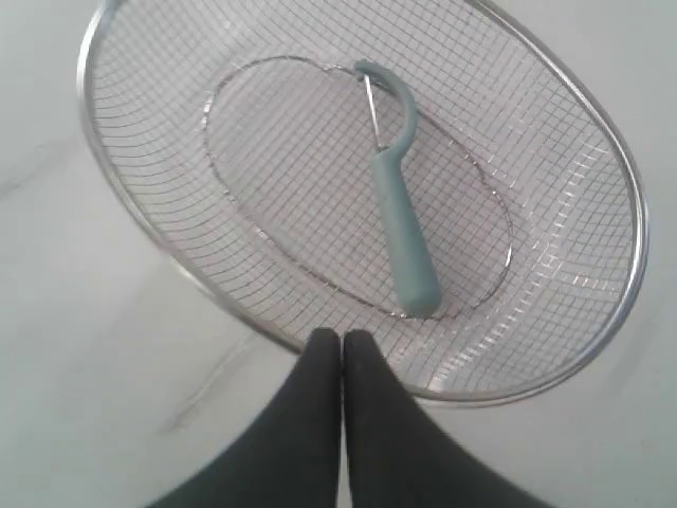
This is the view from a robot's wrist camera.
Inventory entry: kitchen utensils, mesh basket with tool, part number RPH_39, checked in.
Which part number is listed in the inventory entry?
Part number RPH_39
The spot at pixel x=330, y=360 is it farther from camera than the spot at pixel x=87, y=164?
no
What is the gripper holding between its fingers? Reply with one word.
Nothing
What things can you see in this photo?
A wire mesh basket, a teal-handled tool, a pale marbled surface and dark gripper fingers.
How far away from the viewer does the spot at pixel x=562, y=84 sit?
28.1 centimeters
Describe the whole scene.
An oval metal mesh container rests on a whitish surface with soft grey marks. A tool with a muted teal handle, which looks like a peeler, lies inside it. Two dark gripper fingers reach in from the bottom edge of the view.
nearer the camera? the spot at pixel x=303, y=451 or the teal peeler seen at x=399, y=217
the spot at pixel x=303, y=451
